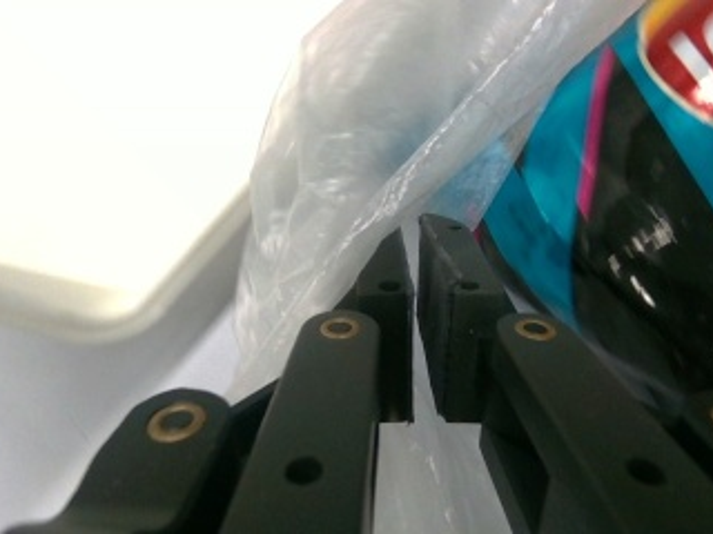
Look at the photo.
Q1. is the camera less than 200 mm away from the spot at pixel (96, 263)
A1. yep

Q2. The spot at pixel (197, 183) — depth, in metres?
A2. 0.170 m

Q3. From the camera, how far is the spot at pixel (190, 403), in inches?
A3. 2.5 in

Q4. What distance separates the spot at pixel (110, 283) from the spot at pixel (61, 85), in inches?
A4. 3.4 in

